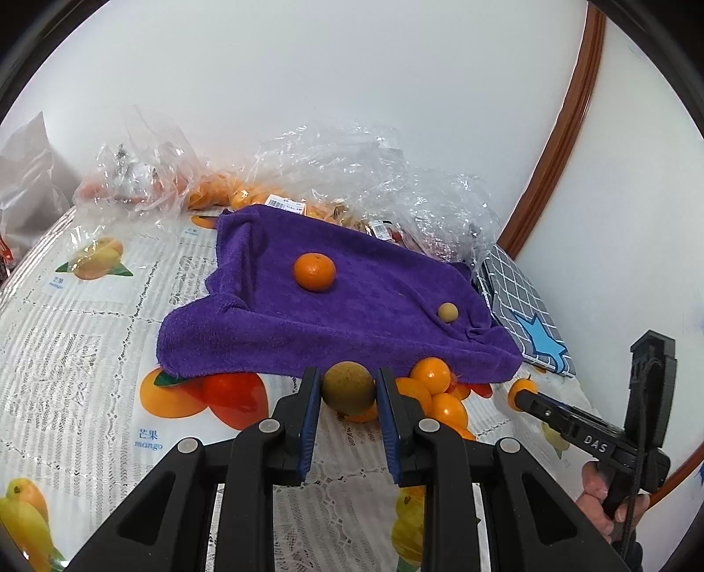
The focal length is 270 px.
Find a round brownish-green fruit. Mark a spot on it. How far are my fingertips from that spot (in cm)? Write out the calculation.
Where the fingertips would meet: at (347, 375), depth: about 13.1 cm
Round brownish-green fruit: at (348, 387), depth: about 10.8 cm
Forward = object depth - fingertip depth = 10.8 - 13.1 = -2.3 cm
Right of the fingertips: about 0.0 cm
Down from the fingertips: about 0.0 cm
Distance = sqrt(forward^2 + right^2 + down^2) = sqrt((-2.3)^2 + 0.0^2 + 0.0^2) = 2.3 cm
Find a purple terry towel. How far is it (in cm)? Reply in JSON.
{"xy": [374, 308], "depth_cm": 29.0}
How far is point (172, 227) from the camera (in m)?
0.26
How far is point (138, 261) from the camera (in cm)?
19.7
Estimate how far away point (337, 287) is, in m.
0.29
